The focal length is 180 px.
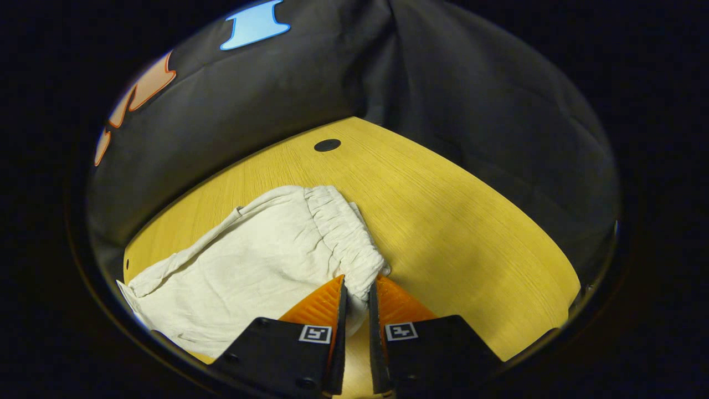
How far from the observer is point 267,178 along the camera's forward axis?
28.9cm

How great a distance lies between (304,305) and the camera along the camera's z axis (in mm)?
86

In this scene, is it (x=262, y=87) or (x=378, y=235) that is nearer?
(x=378, y=235)

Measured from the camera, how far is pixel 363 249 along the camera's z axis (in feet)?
0.461

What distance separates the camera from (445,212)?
0.193 metres

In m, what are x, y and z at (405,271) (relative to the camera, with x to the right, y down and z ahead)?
(0.046, 0.071, 0.149)

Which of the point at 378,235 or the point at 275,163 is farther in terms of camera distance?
the point at 275,163

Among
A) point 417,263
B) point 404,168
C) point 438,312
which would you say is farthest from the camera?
point 404,168

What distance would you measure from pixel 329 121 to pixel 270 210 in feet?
1.212

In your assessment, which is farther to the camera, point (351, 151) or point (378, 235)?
point (351, 151)

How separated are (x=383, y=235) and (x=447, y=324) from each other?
0.129m

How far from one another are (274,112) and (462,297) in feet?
1.649

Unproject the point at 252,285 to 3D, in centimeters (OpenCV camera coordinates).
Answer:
(-10.0, 8.9, 13.3)

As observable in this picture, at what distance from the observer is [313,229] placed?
17.4 centimetres

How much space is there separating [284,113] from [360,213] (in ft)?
1.162

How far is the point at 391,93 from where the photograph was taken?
1.607ft

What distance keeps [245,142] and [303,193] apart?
0.968 feet

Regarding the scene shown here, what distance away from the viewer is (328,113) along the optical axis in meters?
0.431

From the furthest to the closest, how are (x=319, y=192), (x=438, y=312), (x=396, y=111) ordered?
(x=396, y=111) > (x=319, y=192) > (x=438, y=312)

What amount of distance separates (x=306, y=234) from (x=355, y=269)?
69mm

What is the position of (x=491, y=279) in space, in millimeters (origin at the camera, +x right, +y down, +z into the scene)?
(136, 86, 123)

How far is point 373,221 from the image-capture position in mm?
195

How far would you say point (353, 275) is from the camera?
0.122 metres
